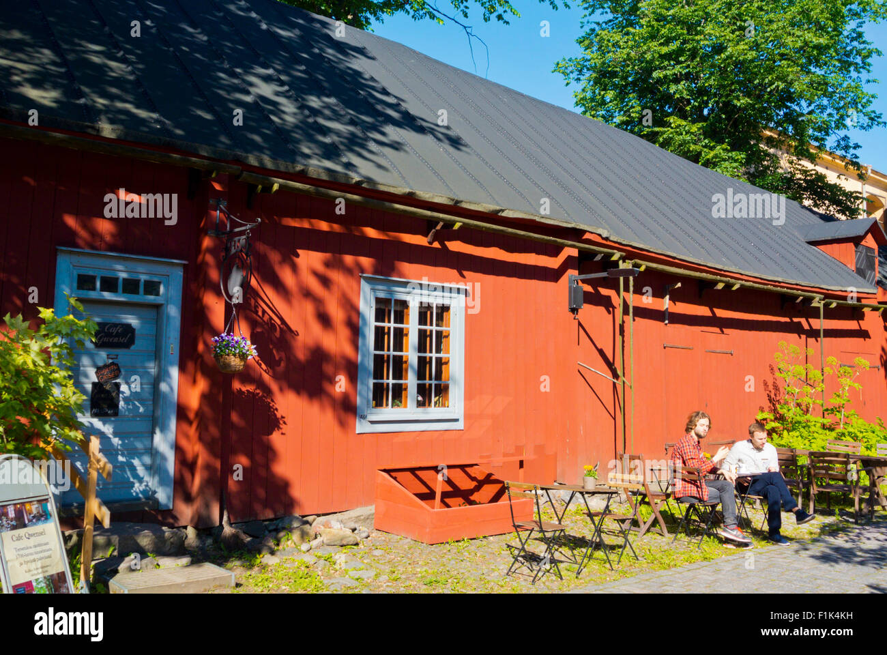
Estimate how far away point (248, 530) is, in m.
7.531
